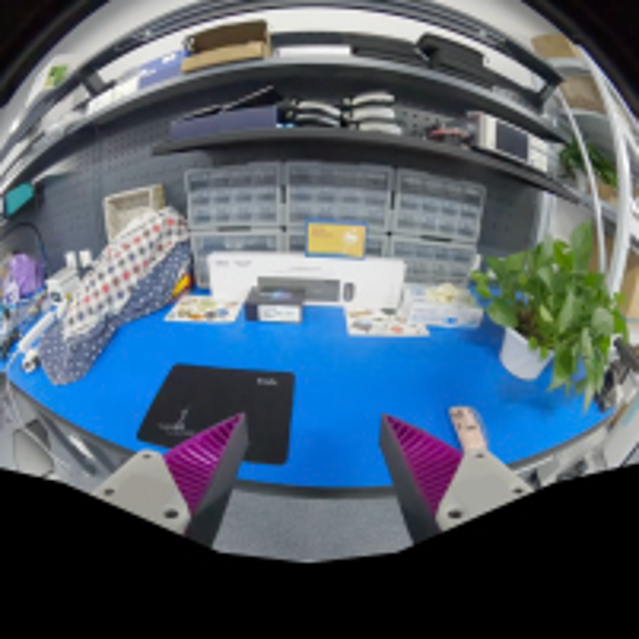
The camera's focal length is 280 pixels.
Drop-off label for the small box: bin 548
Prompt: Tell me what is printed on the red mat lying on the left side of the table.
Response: The mat is black, not red; it has small light-coloured markings.

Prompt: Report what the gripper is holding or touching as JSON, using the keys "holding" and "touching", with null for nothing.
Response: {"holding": null, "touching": null}

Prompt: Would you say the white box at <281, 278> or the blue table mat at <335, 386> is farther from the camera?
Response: The white box is farther.

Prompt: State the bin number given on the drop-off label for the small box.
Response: The small box should go to bin 548.

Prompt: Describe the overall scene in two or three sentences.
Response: A workbench with a bright blue top stands against a dark pegboard wall, with shelves of boxes and equipment above it. On the bench are a black mat, a leafy plant in a white pot, patterned fabric, several boxes and clear storage drawers. Two gripper fingers with purple ribbed inner faces reach in from the bottom.

